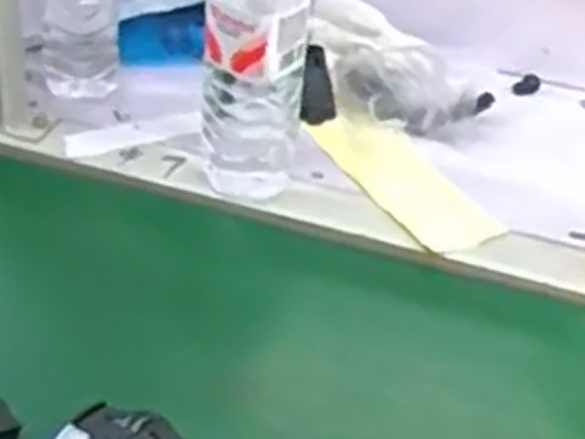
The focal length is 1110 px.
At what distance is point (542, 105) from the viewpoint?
97.3 cm

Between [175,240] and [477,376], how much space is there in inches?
8.74

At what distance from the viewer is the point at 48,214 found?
793 millimetres

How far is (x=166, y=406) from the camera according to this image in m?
0.70

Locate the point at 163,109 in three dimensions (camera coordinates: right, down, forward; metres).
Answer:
(-0.108, -0.092, 0.928)

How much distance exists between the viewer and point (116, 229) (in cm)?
77.3

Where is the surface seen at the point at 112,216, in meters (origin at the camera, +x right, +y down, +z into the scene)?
(-0.127, -0.003, 0.781)

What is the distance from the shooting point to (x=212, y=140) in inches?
33.77

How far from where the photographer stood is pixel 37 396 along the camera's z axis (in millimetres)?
705

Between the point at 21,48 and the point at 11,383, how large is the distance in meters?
0.32

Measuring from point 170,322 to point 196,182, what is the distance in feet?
0.50

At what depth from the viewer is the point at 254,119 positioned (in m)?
0.78

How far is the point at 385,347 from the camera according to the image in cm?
71.2

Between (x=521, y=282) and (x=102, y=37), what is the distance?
0.38m

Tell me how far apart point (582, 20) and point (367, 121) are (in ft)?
0.74

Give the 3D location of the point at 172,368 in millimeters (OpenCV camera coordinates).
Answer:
(-78, 95, 717)

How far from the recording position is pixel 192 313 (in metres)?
0.74
